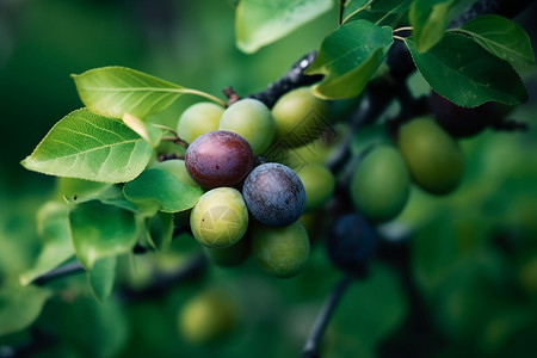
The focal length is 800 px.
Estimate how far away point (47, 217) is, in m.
0.38
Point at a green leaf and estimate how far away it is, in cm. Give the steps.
Position in the image: (128, 92)
Opposite edges: (76, 87), (221, 100)
Apparent size = √((221 − 76)² + (100 − 87)²) = 146 px
True size ≈ 5.4 cm
Distance = focal length × true size / apparent size = 800 × 5.4 / 146 = 29.6 cm
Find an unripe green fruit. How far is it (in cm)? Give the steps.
Position in the image: (431, 155)
Opposite edges: (411, 121), (451, 190)
Apparent size = √((451 − 411)² + (190 − 121)²) = 80 px
True size ≈ 3.7 cm
Distance = focal length × true size / apparent size = 800 × 3.7 / 80 = 37.0 cm
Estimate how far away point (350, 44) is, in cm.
28.0
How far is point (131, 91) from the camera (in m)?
0.30
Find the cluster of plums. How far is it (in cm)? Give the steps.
Position in the image: (250, 183)
Opposite edges: (235, 102), (264, 269)
Apparent size = √((264 − 235)² + (269 − 102)²) = 169 px
True size ≈ 6.3 cm
Distance = focal length × true size / apparent size = 800 × 6.3 / 169 = 29.8 cm
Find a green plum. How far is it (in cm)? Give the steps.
Position in the image: (381, 184)
Opposite edges: (375, 221), (386, 146)
Apparent size = √((386 − 375)² + (221 − 146)²) = 76 px
True size ≈ 3.5 cm
Distance = focal length × true size / apparent size = 800 × 3.5 / 76 = 36.8 cm
